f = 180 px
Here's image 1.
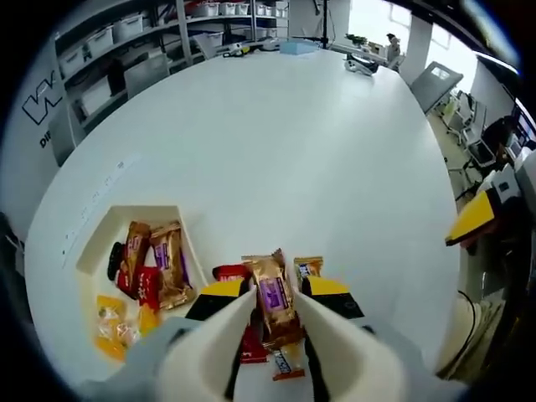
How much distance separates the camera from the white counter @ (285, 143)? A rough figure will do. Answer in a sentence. The camera is separated from the white counter @ (285, 143) by 25 centimetres.
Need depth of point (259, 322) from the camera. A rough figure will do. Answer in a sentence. Point (259, 322) is at a depth of 12 centimetres.
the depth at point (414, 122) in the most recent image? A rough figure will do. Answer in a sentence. Along the camera's viewing axis, point (414, 122) in the most recent image is 33 centimetres out.
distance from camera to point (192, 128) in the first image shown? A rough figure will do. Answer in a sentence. Point (192, 128) in the first image shown appears at a camera distance of 29 centimetres.
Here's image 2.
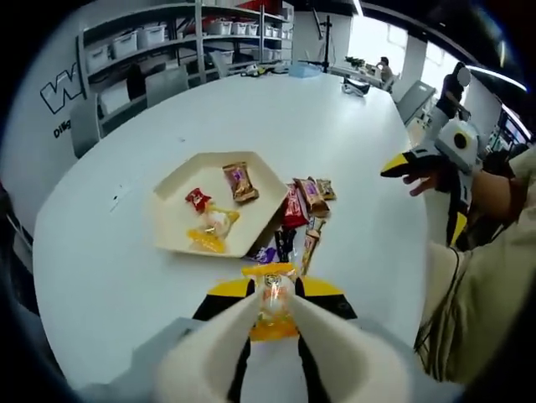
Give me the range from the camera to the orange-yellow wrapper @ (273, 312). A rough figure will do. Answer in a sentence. The range from the camera to the orange-yellow wrapper @ (273, 312) is 11 centimetres.
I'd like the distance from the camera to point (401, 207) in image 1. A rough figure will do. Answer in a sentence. Point (401, 207) in image 1 lies at roughly 19 centimetres from the camera.
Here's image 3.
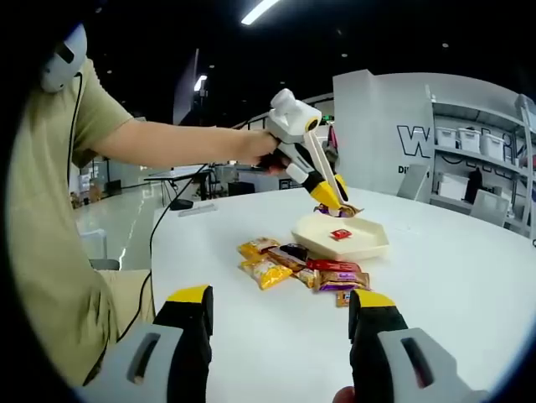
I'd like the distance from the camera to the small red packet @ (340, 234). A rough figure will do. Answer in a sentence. The small red packet @ (340, 234) is at a depth of 37 centimetres.
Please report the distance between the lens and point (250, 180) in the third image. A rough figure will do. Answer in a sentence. Point (250, 180) in the third image lies at roughly 294 centimetres from the camera.
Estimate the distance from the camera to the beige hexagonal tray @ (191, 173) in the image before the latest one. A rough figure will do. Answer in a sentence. Seen from the camera, the beige hexagonal tray @ (191, 173) in the image before the latest one lies at a depth of 30 centimetres.
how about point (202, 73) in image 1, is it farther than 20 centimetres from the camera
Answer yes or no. Yes
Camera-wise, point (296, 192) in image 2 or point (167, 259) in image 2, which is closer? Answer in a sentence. Comparing point (296, 192) in image 2 with point (167, 259) in image 2, the nearer to the camera is point (167, 259) in image 2.
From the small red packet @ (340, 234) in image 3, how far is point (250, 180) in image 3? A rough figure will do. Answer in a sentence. The segment joining the small red packet @ (340, 234) in image 3 and point (250, 180) in image 3 has a length of 269 centimetres.
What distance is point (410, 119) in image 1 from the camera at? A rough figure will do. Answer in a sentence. The distance between the lens and point (410, 119) in image 1 is 34 centimetres.
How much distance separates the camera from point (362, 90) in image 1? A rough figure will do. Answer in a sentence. The camera is separated from point (362, 90) in image 1 by 42 centimetres.
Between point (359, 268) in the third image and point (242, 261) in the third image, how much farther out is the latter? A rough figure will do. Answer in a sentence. The depth offset of point (242, 261) in the third image relative to point (359, 268) in the third image is 4 centimetres.
